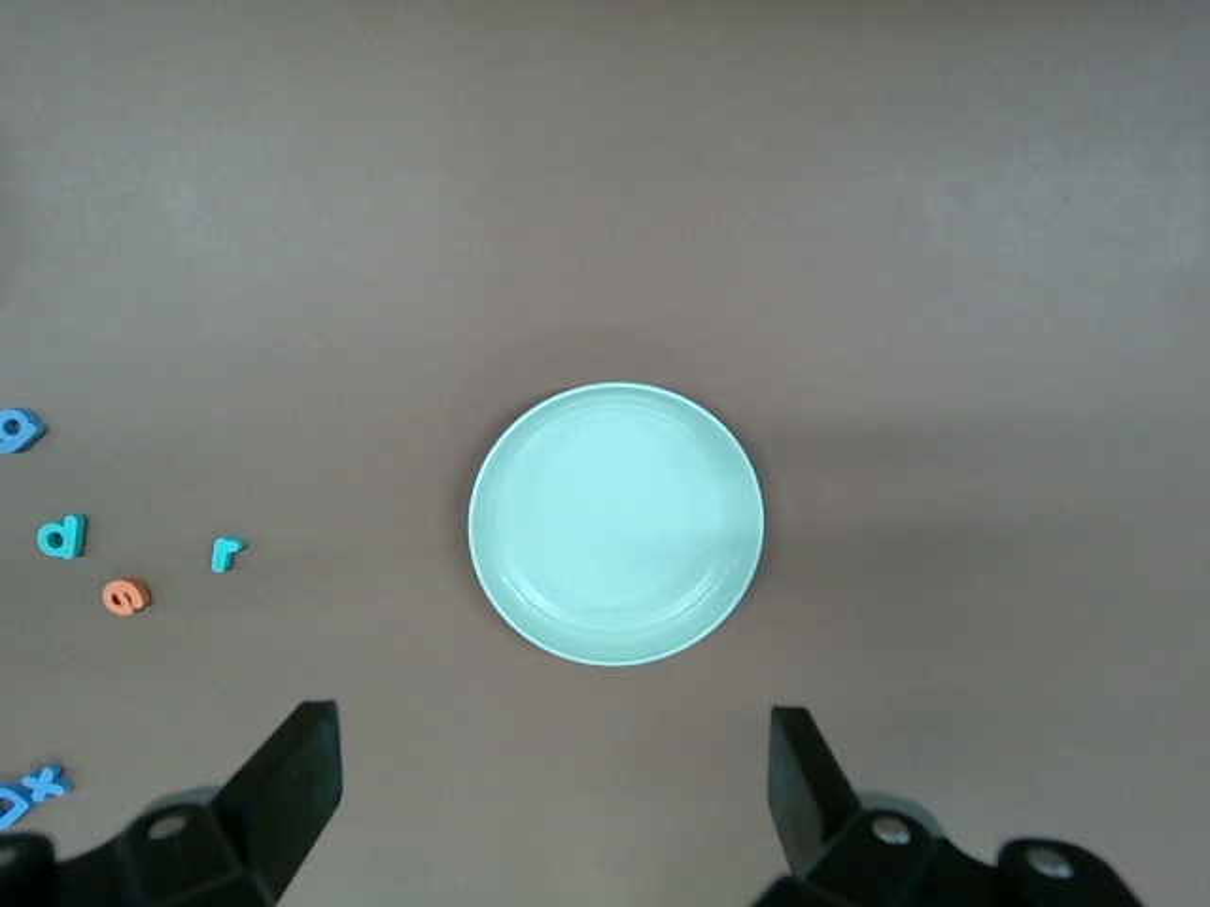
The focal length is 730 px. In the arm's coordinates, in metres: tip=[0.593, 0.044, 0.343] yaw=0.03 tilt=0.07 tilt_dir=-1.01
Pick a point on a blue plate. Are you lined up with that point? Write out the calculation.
Blue plate: pixel (619, 511)
Where the gripper would land: (570, 455)
Error right in the image ≈ 0.033 m
Error up in the image ≈ -0.040 m
Image right, in the arm's axes = (cos(yaw), sin(yaw)) = (cos(0.03), sin(0.03)) = (1.000, 0.030)
Image up, in the arm's axes = (-sin(yaw), cos(yaw)) = (-0.030, 1.000)
Move = error right × image right + error up × image up = 0.033 × (1.000, 0.030) + (-0.040) × (-0.030, 1.000) = (0.034, -0.039) m
Goal = tip + move = (0.593, 0.044) + (0.034, -0.039) = (0.627, 0.005) m
Length of the move = √(0.034² + (-0.039)²) = 0.052 m
Lined up (within 0.02 m)? 0.052 ≥ 0.02, so no
